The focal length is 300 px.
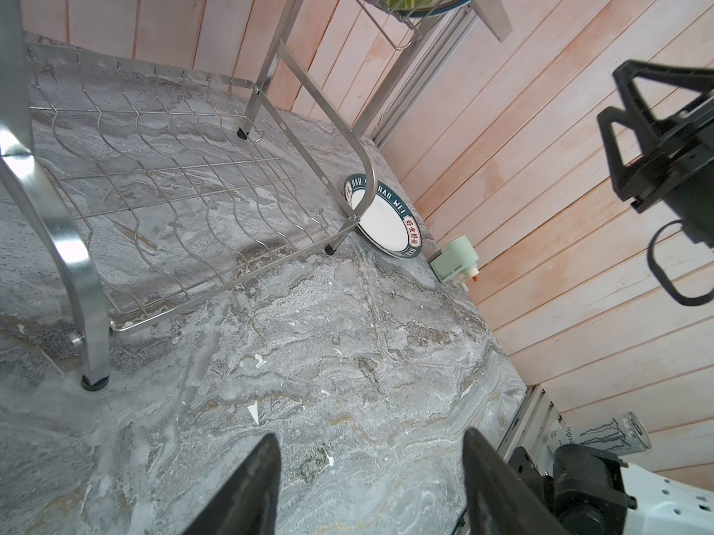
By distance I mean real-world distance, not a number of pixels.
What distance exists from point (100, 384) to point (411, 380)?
0.35 meters

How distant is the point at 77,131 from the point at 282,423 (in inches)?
14.56

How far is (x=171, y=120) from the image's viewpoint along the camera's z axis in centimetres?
43.5

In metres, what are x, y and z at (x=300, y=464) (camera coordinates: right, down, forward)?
(-0.055, 0.181, 0.294)

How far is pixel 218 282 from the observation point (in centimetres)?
34.8

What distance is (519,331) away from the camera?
69.2 centimetres

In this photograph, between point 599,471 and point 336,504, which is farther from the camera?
point 599,471

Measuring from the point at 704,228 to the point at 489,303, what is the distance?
1.715 feet

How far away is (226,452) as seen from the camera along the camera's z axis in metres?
0.27

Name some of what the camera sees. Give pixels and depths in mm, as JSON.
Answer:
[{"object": "dish rack", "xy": [16, 153], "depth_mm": 150}]

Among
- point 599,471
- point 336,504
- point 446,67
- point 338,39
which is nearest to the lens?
point 336,504

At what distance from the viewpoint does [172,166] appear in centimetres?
39.5

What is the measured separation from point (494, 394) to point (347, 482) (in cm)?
35.6

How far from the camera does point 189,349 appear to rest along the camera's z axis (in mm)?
294

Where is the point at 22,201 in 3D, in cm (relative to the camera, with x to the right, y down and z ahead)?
(-15.5, -2.9, 14.9)

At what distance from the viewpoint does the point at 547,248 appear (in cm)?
63.9

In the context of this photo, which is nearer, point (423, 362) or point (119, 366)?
point (119, 366)

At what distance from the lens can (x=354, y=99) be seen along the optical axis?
0.75 meters
